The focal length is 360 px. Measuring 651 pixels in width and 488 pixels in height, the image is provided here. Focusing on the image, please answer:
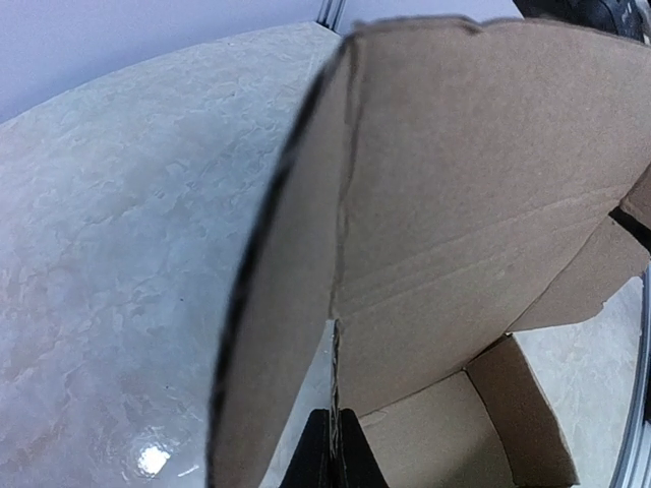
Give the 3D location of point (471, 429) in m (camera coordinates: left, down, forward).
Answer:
(-0.098, 0.125, 0.208)

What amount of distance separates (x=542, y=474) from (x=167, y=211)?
1.141 feet

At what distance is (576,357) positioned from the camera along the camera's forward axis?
0.940 ft

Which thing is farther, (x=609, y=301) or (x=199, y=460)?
(x=609, y=301)

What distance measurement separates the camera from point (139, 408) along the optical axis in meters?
0.181

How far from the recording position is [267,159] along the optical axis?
323 mm

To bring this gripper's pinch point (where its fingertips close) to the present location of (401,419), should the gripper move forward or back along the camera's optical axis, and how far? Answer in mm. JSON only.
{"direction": "forward", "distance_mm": 107}

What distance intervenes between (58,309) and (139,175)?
13.3cm

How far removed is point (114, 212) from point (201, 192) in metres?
0.075

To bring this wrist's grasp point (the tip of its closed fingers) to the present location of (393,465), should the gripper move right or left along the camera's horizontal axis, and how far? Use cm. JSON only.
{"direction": "right", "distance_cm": 4.0}

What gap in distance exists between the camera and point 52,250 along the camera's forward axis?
0.709 feet

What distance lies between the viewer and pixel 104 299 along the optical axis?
0.692ft

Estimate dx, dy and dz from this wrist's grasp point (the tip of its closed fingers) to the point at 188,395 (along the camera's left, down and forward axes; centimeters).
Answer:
(8.5, 4.1, 10.0)

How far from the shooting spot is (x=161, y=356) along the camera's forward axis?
0.665ft

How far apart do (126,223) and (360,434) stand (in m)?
0.243

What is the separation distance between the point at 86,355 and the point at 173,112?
0.252 meters

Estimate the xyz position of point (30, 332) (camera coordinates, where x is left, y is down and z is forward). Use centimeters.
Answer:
(20.0, 6.0, 18.0)

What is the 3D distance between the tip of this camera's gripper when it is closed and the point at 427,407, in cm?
14.5

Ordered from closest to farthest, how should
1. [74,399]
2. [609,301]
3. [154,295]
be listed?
[74,399]
[154,295]
[609,301]

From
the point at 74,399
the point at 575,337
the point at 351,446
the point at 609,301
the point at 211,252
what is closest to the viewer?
the point at 351,446

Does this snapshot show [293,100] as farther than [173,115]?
Yes

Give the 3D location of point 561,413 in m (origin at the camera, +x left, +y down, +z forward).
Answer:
(-0.210, 0.150, 0.248)

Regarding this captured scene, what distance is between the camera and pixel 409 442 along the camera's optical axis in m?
0.198

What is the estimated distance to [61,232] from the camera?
0.226m

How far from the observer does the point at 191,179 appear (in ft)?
0.944

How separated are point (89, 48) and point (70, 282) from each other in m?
0.297

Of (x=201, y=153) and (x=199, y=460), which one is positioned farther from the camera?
(x=201, y=153)
